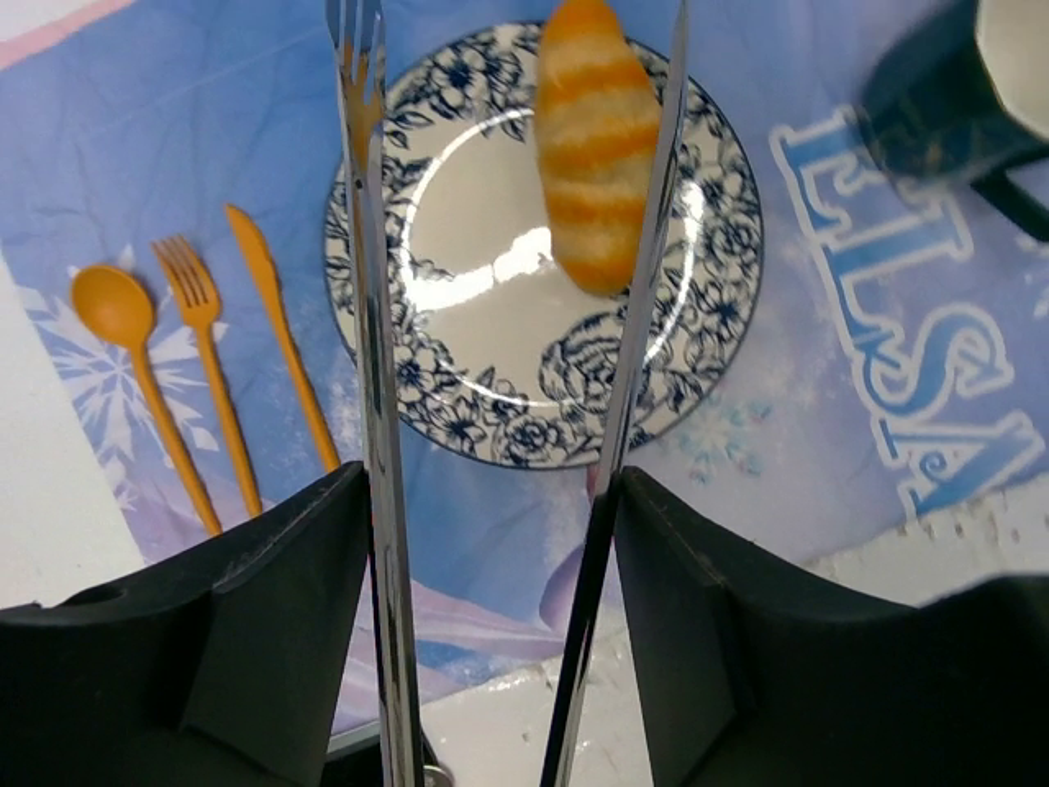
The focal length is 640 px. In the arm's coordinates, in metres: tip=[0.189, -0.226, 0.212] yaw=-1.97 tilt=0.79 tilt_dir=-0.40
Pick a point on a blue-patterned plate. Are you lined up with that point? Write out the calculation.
Blue-patterned plate: pixel (508, 351)
Spot straight below the gripper: (507, 401)
Offset right in the image ≈ 0.001 m
Offset up in the image ≈ 0.026 m
Image right, in the arm's axes = (cos(yaw), sin(yaw)) = (cos(-1.97), sin(-1.97)) = (-0.389, -0.921)
Image up, in the arm's axes = (-sin(yaw), cos(yaw)) = (0.921, -0.389)
Move = offset right × image right + offset up × image up = 0.001 × (-0.389, -0.921) + 0.026 × (0.921, -0.389) = (0.024, -0.011) m
New position = tip + move = (0.189, -0.226) + (0.024, -0.011) = (0.213, -0.237) m
Length of the move = √(0.024² + (-0.011)²) = 0.026 m
Lined up (within 0.02 m)? 0.026 ≥ 0.02, so no
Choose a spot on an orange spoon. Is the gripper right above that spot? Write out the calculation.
Orange spoon: pixel (110, 302)
Spot straight below the gripper: (507, 401)
Offset right in the image ≈ -0.211 m
Offset up in the image ≈ 0.052 m
Image right, in the arm's axes = (cos(yaw), sin(yaw)) = (cos(-1.97), sin(-1.97)) = (-0.389, -0.921)
Image up, in the arm's axes = (-sin(yaw), cos(yaw)) = (0.921, -0.389)
Move = offset right × image right + offset up × image up = -0.211 × (-0.389, -0.921) + 0.052 × (0.921, -0.389) = (0.130, 0.174) m
New position = tip + move = (0.189, -0.226) + (0.130, 0.174) = (0.319, -0.052) m
Length of the move = √(0.130² + 0.174²) = 0.217 m
Lined up (within 0.02 m)? 0.217 ≥ 0.02, so no
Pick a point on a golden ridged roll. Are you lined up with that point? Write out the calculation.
Golden ridged roll: pixel (595, 99)
Spot straight below the gripper: (507, 401)
Offset right in the image ≈ 0.038 m
Offset up in the image ≈ 0.136 m
Image right, in the arm's axes = (cos(yaw), sin(yaw)) = (cos(-1.97), sin(-1.97)) = (-0.389, -0.921)
Image up, in the arm's axes = (-sin(yaw), cos(yaw)) = (0.921, -0.389)
Move = offset right × image right + offset up × image up = 0.038 × (-0.389, -0.921) + 0.136 × (0.921, -0.389) = (0.110, -0.088) m
New position = tip + move = (0.189, -0.226) + (0.110, -0.088) = (0.299, -0.314) m
Length of the move = √(0.110² + (-0.088)²) = 0.141 m
Lined up (within 0.02 m)? 0.141 ≥ 0.02, so no
